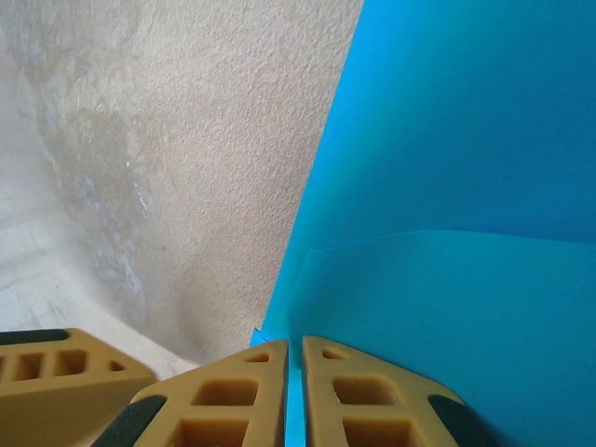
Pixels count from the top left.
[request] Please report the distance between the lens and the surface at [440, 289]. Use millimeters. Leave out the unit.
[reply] 62
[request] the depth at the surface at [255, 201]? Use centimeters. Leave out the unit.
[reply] 8.7
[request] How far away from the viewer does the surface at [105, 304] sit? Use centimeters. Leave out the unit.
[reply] 18.2
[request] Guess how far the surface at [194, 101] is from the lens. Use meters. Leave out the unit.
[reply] 0.089
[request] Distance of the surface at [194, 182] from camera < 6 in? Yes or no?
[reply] yes
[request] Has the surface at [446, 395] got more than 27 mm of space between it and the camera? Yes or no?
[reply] yes
